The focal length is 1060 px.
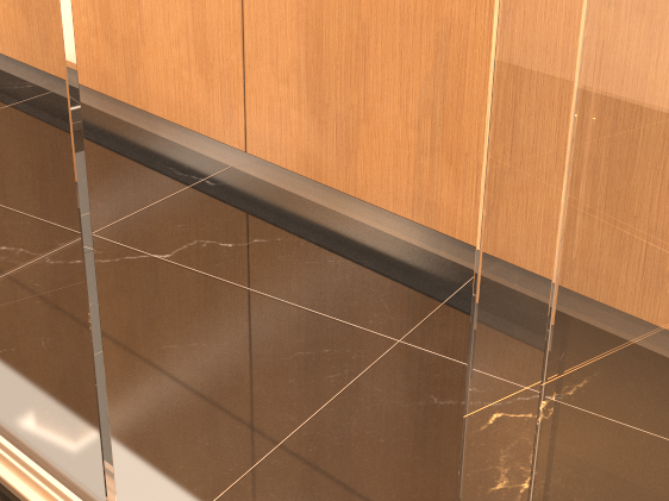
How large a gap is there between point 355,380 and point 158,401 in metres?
0.42

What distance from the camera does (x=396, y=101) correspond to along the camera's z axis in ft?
9.08

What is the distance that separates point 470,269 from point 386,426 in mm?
742

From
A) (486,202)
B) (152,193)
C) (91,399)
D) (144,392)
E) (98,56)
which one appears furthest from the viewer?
(98,56)

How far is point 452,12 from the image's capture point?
2536 mm

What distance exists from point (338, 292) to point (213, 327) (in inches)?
13.6

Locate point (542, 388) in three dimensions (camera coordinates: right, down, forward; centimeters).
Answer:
(20, 14, 103)

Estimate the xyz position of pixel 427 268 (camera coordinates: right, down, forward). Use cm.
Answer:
(25, 5, 285)

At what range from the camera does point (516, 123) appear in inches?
38.8

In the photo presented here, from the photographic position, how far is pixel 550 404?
3.37 ft

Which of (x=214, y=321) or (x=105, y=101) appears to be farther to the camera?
(x=105, y=101)

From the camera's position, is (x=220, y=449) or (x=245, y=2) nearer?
(x=220, y=449)

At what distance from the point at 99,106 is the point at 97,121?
0.13 metres

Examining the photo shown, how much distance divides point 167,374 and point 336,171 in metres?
0.89

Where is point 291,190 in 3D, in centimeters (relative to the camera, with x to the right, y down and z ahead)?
(-13, -18, 329)

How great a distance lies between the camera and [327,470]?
82.6 inches

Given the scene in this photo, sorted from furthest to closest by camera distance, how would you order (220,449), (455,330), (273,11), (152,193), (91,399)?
(152,193) → (273,11) → (455,330) → (220,449) → (91,399)

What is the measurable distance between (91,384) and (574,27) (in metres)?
1.14

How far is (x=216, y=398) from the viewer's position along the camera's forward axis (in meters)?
2.32

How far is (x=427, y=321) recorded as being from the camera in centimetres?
260

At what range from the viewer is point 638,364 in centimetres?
94

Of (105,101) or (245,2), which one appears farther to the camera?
(105,101)

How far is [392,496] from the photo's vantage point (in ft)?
6.65
